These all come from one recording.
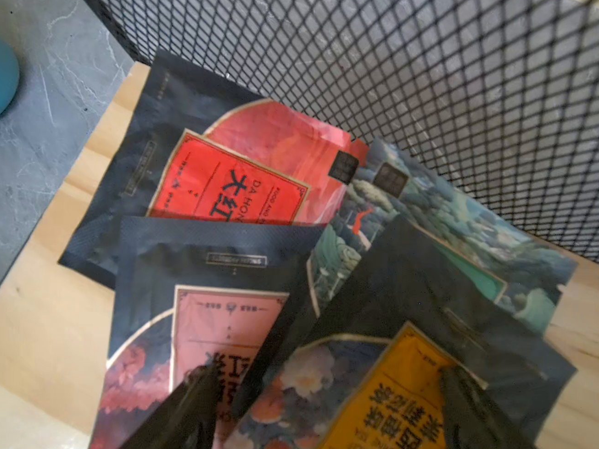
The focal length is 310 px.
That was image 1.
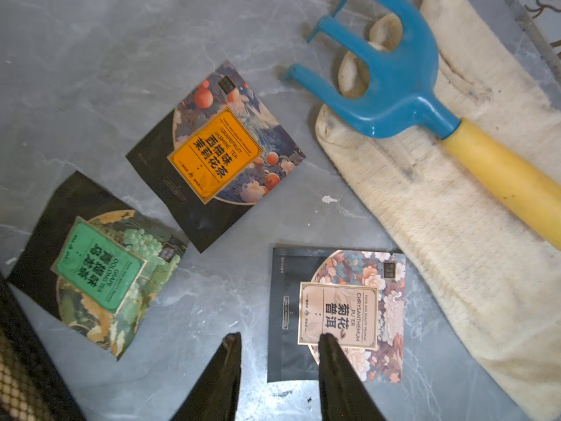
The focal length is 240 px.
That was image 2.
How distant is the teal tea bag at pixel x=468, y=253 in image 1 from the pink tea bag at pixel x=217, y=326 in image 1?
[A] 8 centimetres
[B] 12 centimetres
A
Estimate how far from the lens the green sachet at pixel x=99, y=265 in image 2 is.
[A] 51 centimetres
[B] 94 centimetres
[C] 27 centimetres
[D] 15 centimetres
D
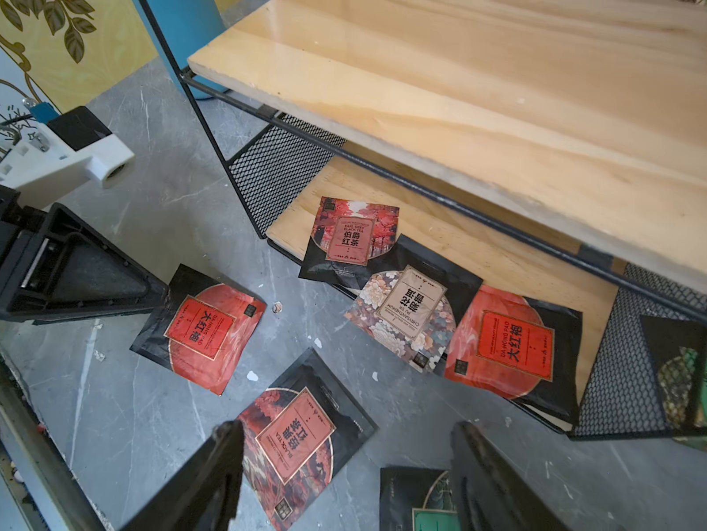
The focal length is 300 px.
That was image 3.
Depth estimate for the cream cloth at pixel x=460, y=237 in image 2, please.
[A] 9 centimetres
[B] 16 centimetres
B
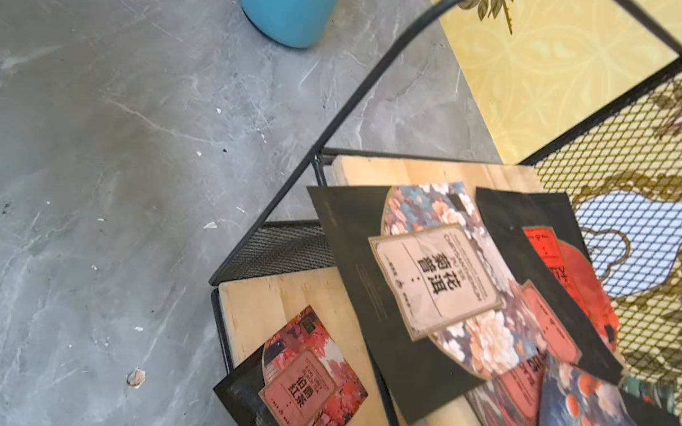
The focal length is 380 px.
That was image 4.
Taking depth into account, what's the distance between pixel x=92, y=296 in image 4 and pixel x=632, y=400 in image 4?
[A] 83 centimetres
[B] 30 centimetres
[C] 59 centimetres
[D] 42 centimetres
B
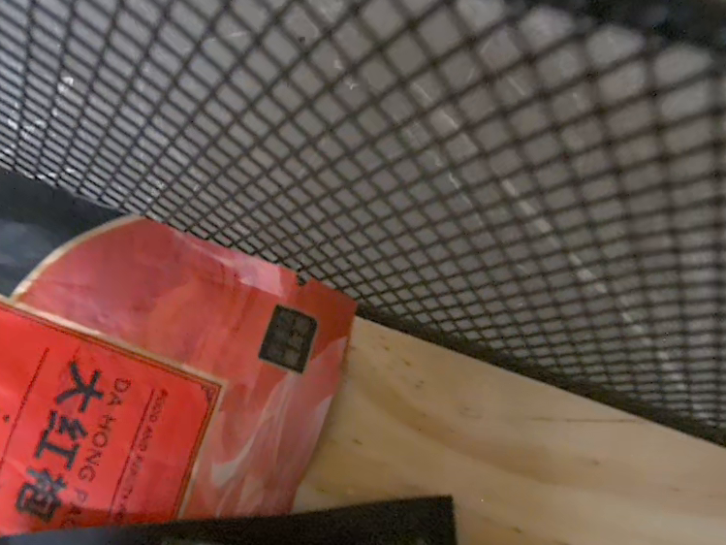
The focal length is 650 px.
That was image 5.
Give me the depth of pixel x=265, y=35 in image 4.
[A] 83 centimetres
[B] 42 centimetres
B
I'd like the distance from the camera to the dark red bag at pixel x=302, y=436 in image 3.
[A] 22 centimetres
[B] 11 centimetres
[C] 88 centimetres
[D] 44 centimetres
A
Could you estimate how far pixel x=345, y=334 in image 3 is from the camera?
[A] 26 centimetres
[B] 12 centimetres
A
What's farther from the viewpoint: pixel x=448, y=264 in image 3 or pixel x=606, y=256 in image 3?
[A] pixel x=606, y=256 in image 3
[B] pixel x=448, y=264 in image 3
B
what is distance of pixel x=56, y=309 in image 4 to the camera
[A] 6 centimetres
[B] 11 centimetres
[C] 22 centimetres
C
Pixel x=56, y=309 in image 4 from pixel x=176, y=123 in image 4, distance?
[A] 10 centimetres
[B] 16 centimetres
B
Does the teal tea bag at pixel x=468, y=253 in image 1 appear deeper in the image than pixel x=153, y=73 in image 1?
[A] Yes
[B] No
B
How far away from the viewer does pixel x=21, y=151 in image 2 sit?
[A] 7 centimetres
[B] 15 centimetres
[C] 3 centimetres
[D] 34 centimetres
B
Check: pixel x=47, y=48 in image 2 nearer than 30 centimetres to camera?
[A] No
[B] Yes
B
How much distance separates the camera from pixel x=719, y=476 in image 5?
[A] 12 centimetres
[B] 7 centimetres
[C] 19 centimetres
A
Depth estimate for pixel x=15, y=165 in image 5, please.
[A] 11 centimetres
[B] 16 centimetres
A
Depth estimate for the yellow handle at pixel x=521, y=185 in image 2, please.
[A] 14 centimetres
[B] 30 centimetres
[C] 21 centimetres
A
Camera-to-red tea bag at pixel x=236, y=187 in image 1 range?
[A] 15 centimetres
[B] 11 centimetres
B
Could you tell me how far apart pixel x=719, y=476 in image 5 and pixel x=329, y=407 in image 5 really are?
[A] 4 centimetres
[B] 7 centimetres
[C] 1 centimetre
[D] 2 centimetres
B
